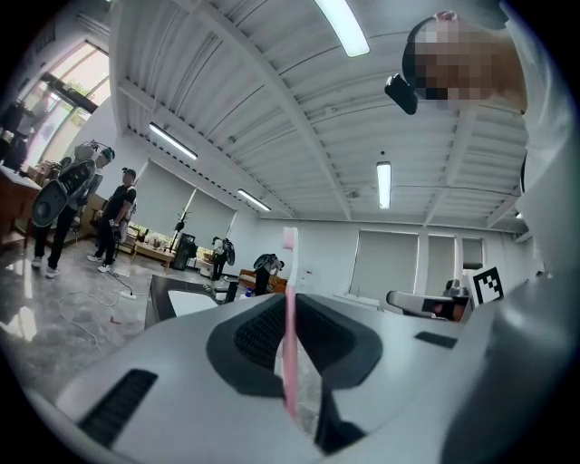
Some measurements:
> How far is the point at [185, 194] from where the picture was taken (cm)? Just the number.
361.1
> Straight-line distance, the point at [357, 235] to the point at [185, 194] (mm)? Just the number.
5322
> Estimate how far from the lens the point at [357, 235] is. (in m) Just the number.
3.580
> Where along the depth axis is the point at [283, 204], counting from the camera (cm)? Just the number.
420.4
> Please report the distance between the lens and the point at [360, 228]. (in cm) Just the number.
360.2
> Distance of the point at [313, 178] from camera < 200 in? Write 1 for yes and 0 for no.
1
